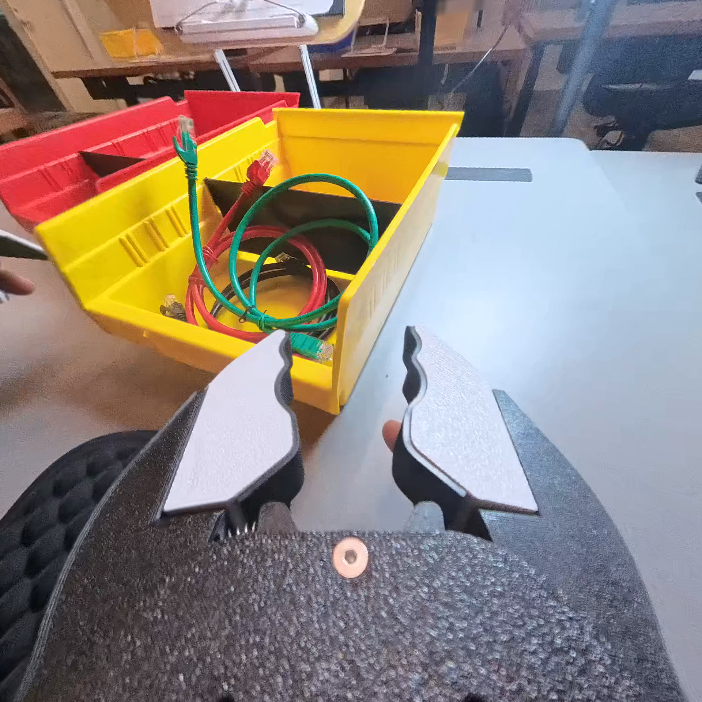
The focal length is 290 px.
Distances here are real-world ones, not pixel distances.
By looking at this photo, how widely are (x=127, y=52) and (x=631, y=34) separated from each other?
2.55 metres

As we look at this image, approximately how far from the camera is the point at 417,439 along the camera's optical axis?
75 mm

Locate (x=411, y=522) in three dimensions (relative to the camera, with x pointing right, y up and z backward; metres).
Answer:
(0.012, -0.035, -0.059)

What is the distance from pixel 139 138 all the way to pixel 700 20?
70.64 inches

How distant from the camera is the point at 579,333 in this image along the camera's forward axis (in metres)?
0.23

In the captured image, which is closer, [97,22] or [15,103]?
[15,103]

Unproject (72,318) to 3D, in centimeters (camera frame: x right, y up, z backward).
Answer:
(-27.0, 3.2, -28.6)

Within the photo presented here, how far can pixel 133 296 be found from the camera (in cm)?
23.1

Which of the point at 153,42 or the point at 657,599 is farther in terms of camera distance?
the point at 153,42

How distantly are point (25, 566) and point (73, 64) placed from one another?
20.918 feet

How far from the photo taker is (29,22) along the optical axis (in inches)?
142.37

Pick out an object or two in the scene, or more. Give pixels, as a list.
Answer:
- yellow bin [395, 289]

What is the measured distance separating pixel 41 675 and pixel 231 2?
0.64 m

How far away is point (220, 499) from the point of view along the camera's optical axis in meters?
0.06

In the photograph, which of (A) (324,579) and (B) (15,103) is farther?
(B) (15,103)

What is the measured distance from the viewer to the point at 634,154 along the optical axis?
1.567 ft

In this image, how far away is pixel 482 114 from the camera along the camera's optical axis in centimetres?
166.3

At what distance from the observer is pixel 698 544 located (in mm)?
144
